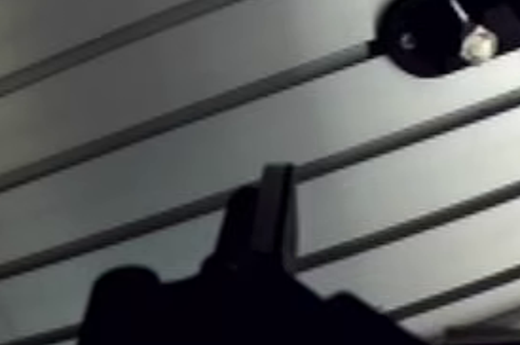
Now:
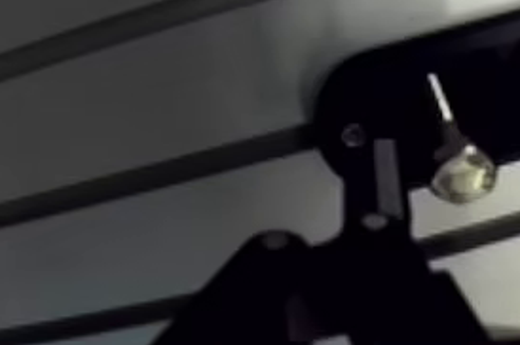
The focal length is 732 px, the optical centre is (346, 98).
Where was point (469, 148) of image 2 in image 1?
[480, 28]
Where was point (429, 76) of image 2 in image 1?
[451, 0]
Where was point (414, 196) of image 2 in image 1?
[447, 83]
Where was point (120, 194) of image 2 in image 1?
[253, 98]
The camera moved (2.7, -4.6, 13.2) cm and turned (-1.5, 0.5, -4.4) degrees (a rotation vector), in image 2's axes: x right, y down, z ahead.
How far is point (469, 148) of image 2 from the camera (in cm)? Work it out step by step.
In image 1: (480, 28)
Lens distortion: small
With the camera's turn undone = (480, 28) rotated by (1.5, -0.5, 4.4) degrees = (479, 19)
Disparity in y = 19 - 148 = -129 px
Pixels from centre = 19 - 98 = -79 px
Depth = (focal length × move down - pixels from centre × move ahead) / disparity = (732 × (-4.6) - (-79) × 13.2) / (-129) = (-3367.2 - (-1042.8)) / (-129) = -2324.4 / (-129) = 18.0 cm
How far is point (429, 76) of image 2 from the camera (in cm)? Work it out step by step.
In image 1: (451, 0)
Lens distortion: small
With the camera's turn undone = (451, 0) rotated by (1.5, -0.5, 4.4) degrees = (453, -11)
Disparity in y = -11 - 76 = -87 px
Pixels from centre = -11 - 98 = -109 px
Depth = (focal length × move down - pixels from centre × move ahead) / disparity = (732 × (-4.6) - (-109) × 13.2) / (-87) = (-3367.2 - (-1438.8)) / (-87) = -1928.4 / (-87) = 22.2 cm
